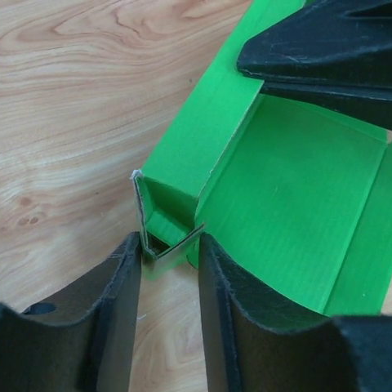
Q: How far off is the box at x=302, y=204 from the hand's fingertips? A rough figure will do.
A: About 9 cm.
